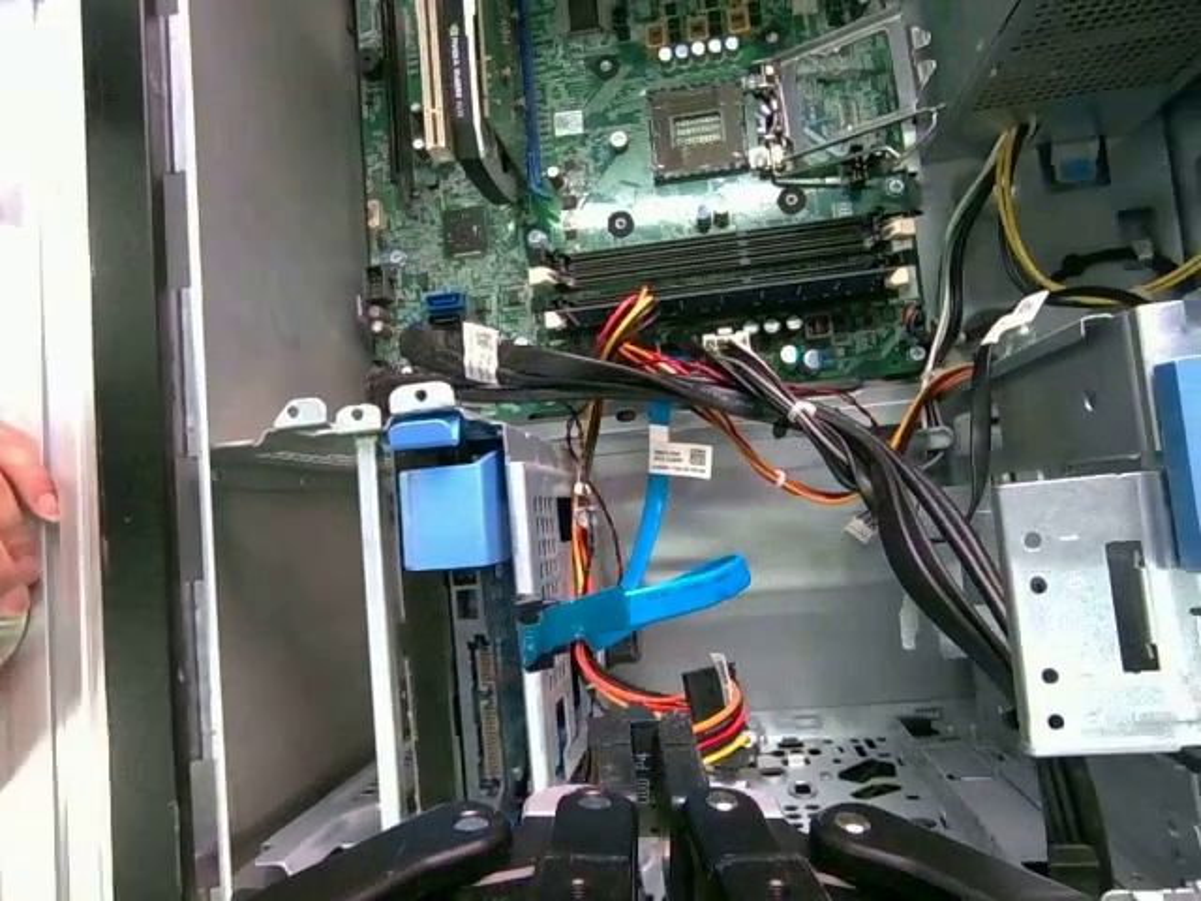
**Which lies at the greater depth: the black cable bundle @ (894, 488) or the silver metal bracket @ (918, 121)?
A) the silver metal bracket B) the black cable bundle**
A) the silver metal bracket

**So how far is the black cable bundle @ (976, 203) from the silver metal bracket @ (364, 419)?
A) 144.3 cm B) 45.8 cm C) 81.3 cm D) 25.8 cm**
D) 25.8 cm

